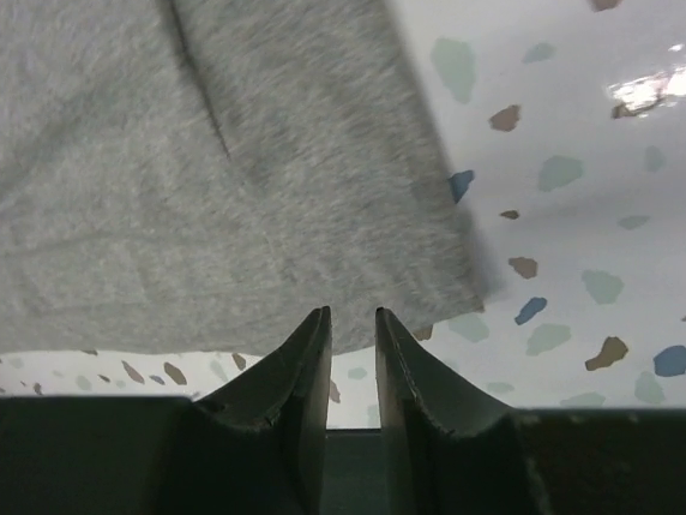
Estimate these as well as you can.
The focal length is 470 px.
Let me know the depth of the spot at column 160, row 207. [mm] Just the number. 228
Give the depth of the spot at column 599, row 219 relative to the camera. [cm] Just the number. 15.6
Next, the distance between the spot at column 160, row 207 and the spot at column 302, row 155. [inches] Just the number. 3.3
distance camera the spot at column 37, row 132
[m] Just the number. 0.236
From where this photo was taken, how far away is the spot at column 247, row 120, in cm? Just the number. 18.7
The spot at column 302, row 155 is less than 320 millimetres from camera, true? yes
